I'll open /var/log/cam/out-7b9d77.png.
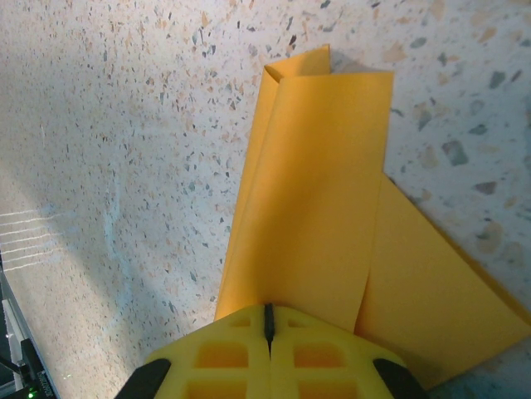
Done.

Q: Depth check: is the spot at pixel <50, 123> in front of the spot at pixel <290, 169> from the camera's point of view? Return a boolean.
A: false
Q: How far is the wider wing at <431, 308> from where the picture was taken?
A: 6.2 cm
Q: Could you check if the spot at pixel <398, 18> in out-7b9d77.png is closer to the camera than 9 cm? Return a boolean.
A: true
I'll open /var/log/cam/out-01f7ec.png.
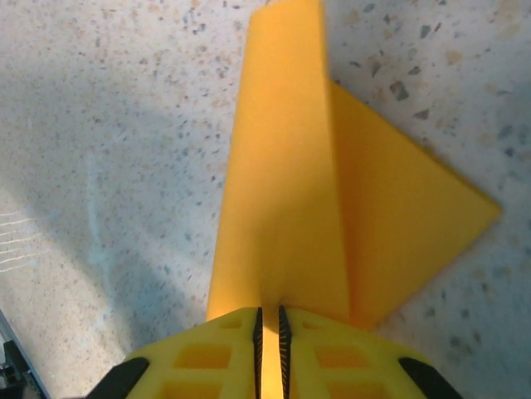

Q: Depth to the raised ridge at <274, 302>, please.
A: 9.3 cm
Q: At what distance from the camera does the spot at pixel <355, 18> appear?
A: 7.8 cm
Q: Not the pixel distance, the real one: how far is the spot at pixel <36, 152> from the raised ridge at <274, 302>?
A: 25.2 cm
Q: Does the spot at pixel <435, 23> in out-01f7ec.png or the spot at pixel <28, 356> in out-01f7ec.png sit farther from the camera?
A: the spot at pixel <28, 356> in out-01f7ec.png
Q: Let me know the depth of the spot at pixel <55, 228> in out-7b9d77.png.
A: 26.4 cm
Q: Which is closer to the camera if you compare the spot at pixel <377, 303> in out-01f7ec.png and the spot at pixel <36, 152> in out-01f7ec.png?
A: the spot at pixel <377, 303> in out-01f7ec.png
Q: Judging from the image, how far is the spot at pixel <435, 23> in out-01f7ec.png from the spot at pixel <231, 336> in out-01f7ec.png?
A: 8.0 cm
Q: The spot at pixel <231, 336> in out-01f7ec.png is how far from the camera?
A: 7.2 cm
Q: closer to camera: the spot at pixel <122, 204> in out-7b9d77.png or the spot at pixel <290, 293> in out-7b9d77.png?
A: the spot at pixel <290, 293> in out-7b9d77.png
